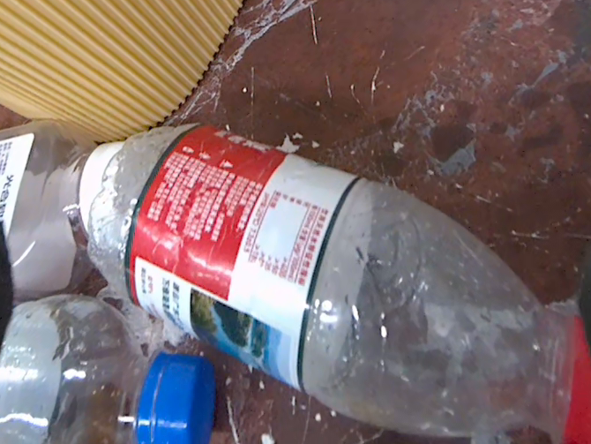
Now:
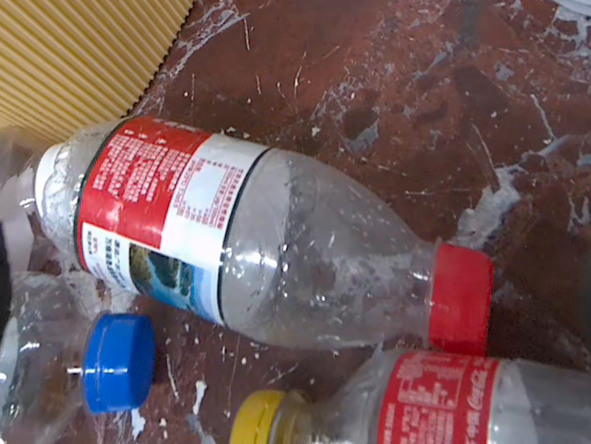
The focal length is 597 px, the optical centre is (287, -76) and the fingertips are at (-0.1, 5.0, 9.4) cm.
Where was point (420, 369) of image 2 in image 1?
out of view
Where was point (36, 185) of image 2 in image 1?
[81, 193]
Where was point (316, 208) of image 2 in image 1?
[411, 257]
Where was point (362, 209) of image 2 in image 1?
[465, 260]
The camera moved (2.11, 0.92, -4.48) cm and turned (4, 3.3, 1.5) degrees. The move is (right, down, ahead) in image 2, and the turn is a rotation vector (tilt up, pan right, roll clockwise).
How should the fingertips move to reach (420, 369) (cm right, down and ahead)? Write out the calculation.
Match in image 1: out of view, so can't triangulate
Depth by eye ≈ 18.2 cm
Right of the camera ≈ 4.1 cm
Down from the camera ≈ 12.7 cm
Offset = (right, down, depth) - fingertips = (4.1, 12.7, 18.2) - (-0.1, 5.0, 9.4) = (4.2, 7.7, 8.8) cm
Between the fingers? no
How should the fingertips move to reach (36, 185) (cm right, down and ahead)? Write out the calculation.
Match in image 1: (81, 193)
Lens distortion: small
Without the rotation = (81, 193) rotated by (-4, -3.3, -1.5) degrees = (42, 258)
Shift in y = 258 - 185 = 73 px
Pixels from centre = 258 - (-76) = 334 px
Depth = (focal length * move down - pixels from centre * move ahead) / shift = (597 * 0.92 - 334 * (-4.48)) / 73 = (549.24 - (-1496.32)) / 73 = 2045.56 / 73 = 28.0 cm
Right of the camera ≈ -11.8 cm
Down from the camera ≈ 11.5 cm
Offset = (right, down, depth) - fingertips = (-11.8, 11.5, 28.0) - (-0.1, 5.0, 9.4) = (-11.7, 6.5, 18.6) cm
Between the fingers? no
